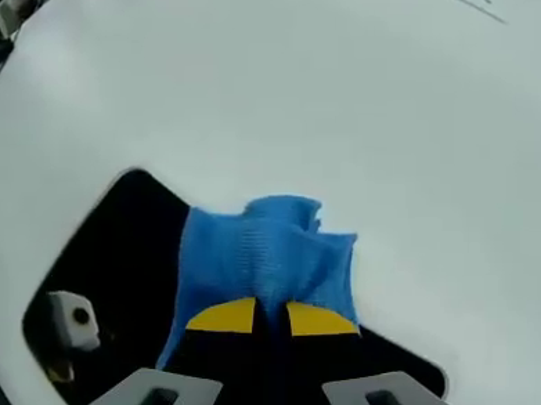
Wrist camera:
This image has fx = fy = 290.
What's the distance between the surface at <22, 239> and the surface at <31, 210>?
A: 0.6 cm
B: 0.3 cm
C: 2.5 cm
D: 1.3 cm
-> C
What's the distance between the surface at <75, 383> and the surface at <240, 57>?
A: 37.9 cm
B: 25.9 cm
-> B
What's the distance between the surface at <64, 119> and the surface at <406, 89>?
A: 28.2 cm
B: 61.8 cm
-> A
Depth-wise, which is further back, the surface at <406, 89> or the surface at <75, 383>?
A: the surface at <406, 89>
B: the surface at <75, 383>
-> A
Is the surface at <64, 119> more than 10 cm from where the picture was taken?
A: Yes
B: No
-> A
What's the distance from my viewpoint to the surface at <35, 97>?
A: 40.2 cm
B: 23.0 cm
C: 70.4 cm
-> B
